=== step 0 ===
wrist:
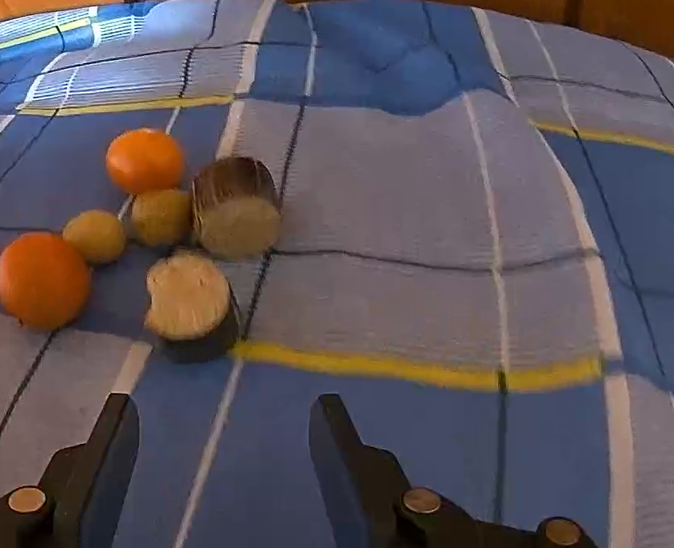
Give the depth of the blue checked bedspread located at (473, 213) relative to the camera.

Approximately 20.8 centimeters

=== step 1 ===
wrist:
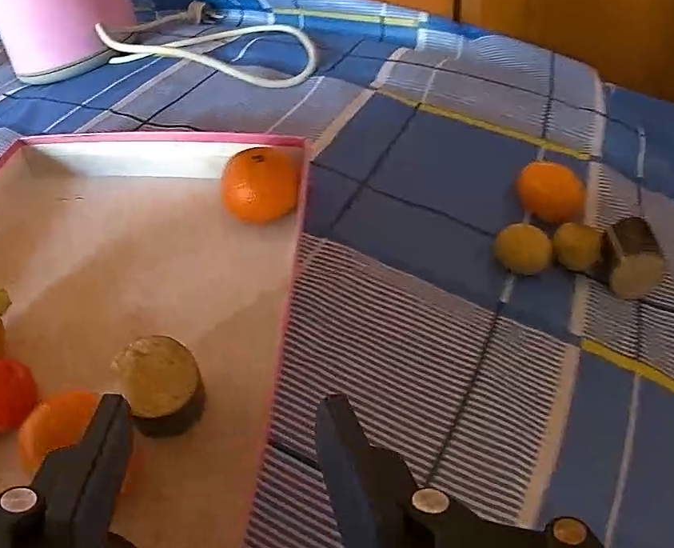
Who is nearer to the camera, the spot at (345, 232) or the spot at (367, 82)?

The spot at (345, 232)

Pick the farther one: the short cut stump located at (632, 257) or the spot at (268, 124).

The spot at (268, 124)

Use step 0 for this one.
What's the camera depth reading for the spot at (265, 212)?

Approximately 18.5 centimeters

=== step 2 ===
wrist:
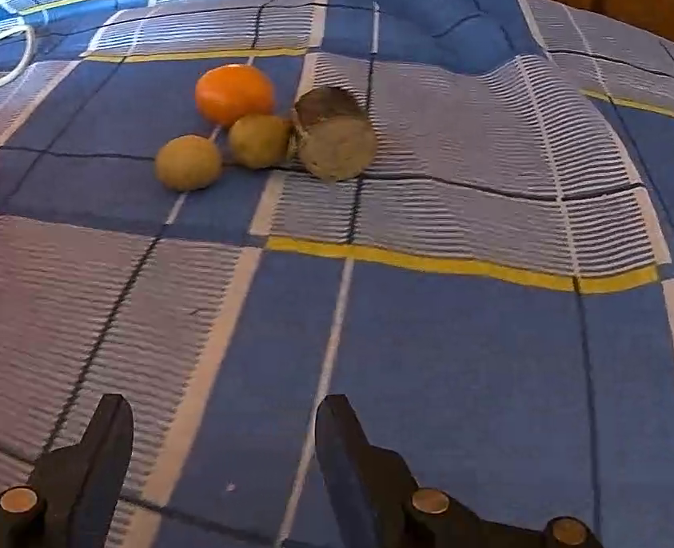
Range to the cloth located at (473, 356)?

Approximately 16.0 centimeters

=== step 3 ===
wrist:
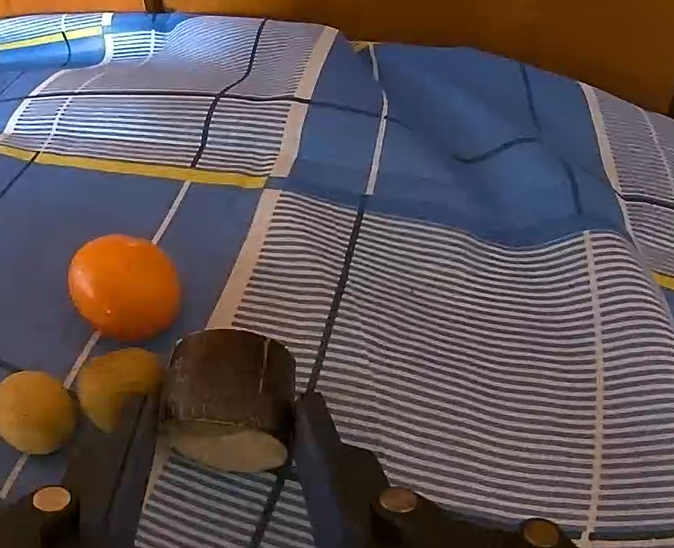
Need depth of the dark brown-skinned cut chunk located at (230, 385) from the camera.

Approximately 11.3 centimeters

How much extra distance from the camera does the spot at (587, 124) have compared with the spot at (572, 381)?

Approximately 8.5 centimeters

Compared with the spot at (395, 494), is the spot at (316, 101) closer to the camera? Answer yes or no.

No

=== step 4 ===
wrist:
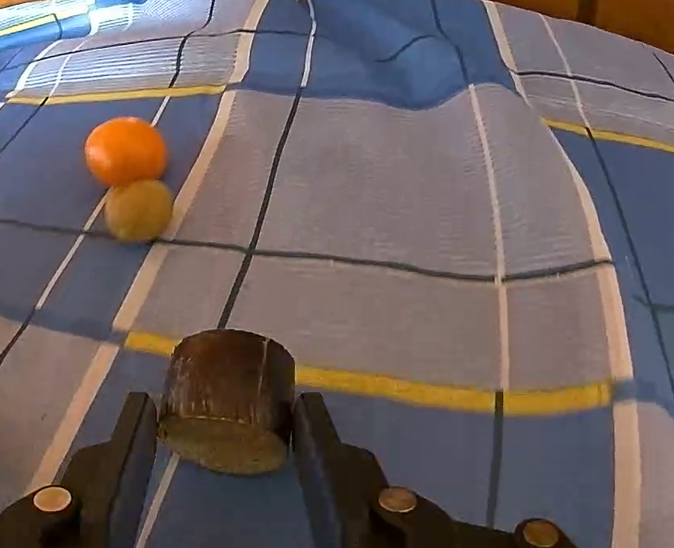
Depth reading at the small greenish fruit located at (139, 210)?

Approximately 17.6 centimeters

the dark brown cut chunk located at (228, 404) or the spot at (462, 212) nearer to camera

The dark brown cut chunk located at (228, 404)

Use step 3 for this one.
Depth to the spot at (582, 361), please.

Approximately 15.0 centimeters

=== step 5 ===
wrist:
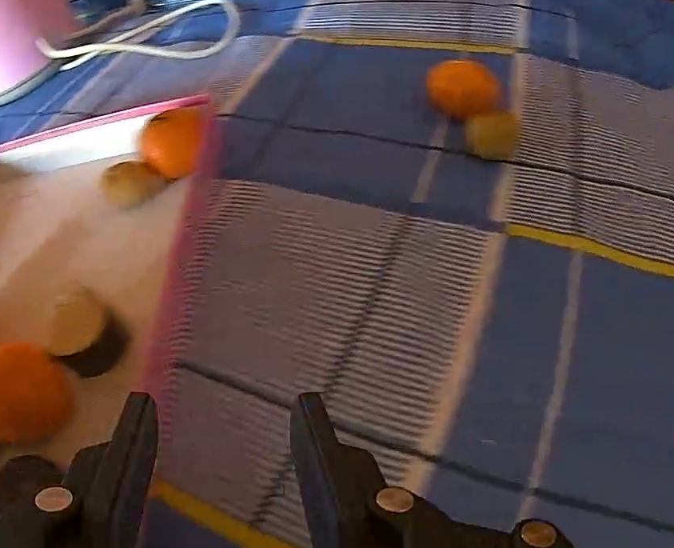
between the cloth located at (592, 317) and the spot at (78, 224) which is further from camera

The spot at (78, 224)

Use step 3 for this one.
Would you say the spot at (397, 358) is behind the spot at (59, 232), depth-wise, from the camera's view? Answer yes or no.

No

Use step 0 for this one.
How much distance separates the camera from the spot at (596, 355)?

Approximately 15.3 centimeters

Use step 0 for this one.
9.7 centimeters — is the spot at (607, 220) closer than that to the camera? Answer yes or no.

No

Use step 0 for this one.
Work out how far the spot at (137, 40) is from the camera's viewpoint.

Approximately 32.8 centimeters

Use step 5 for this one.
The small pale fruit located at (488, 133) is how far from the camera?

Approximately 22.8 centimeters

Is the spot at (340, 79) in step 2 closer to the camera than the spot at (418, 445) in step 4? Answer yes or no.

No

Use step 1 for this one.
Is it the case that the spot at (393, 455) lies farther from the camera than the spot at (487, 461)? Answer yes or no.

No

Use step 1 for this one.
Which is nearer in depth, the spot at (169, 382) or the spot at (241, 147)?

The spot at (169, 382)

